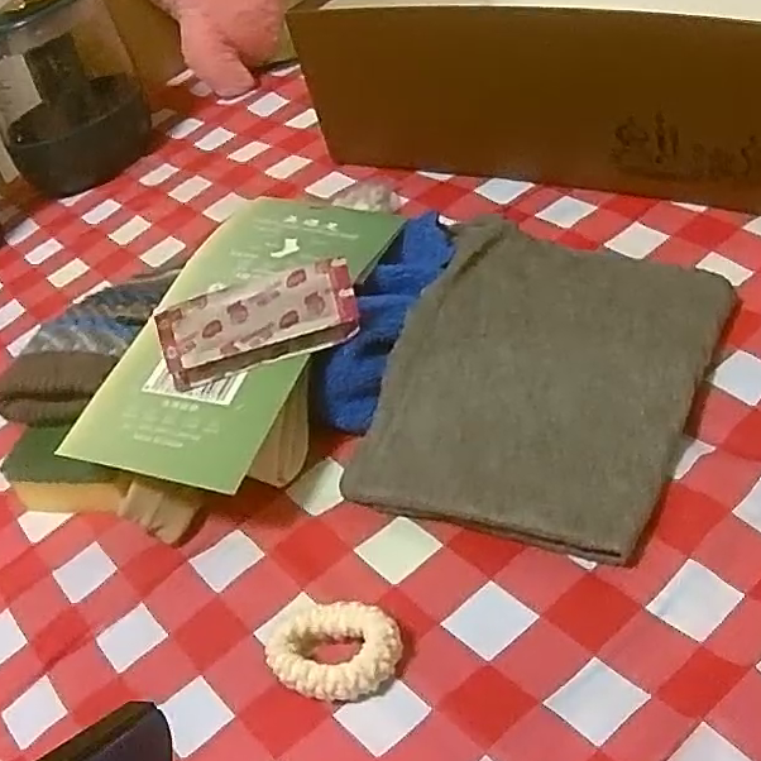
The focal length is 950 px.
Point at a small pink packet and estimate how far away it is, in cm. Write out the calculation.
Location: (292, 310)
Endpoints: (162, 351), (354, 292)
Span in the image = sqrt((354 - 162)^2 + (351 - 292)^2) = 201 px
True span: about 9.0 cm
Depth = focal length * true span / span in the image = 950 * 9.0 / 201 = 42.5 cm
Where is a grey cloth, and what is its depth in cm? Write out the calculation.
Location: (545, 373)
Endpoints: (401, 337), (682, 442)
Span in the image = sqrt((682 - 401)^2 + (442 - 337)^2) = 300 px
True span: about 13.7 cm
Depth = focal length * true span / span in the image = 950 * 13.7 / 300 = 43.4 cm
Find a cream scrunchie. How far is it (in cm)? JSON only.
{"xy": [335, 681], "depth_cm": 33.7}
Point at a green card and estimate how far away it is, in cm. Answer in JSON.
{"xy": [201, 436], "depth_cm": 39.5}
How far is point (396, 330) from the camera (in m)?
0.433
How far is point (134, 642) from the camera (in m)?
0.382
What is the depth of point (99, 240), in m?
0.633
